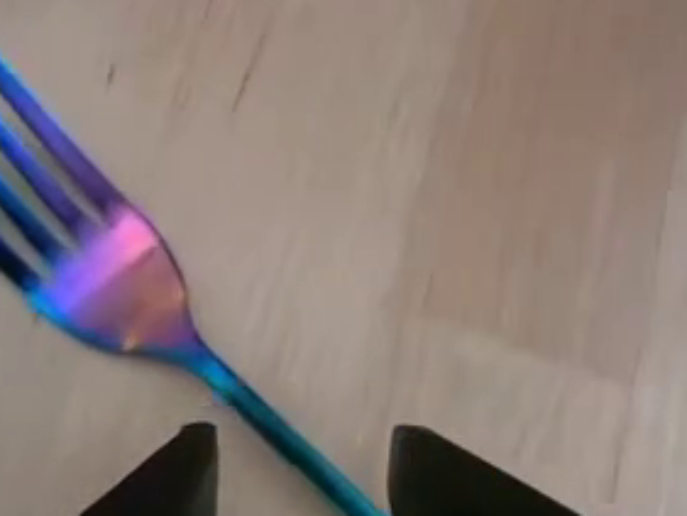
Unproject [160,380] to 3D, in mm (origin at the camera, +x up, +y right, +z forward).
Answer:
(-21, -32, 131)

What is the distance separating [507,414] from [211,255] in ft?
0.197

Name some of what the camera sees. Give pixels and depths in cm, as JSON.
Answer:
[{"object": "iridescent fork", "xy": [113, 280], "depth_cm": 13.2}]

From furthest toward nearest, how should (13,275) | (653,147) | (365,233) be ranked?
(653,147) → (365,233) → (13,275)

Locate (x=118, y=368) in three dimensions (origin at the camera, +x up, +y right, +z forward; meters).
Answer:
(-0.019, -0.039, 0.130)

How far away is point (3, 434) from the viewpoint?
0.122 metres

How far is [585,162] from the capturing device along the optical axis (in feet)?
0.544

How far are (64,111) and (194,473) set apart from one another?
0.272 feet

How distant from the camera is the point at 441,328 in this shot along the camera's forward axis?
14.8 cm

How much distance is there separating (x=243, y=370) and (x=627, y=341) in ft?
0.238

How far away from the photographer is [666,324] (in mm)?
160

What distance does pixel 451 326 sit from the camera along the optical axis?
0.487ft

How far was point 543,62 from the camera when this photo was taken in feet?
0.557

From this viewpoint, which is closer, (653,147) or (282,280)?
(282,280)

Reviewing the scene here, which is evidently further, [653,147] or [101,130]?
[653,147]

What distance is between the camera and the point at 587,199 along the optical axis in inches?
6.44

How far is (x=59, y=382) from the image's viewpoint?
0.127m

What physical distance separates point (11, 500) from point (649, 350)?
118mm
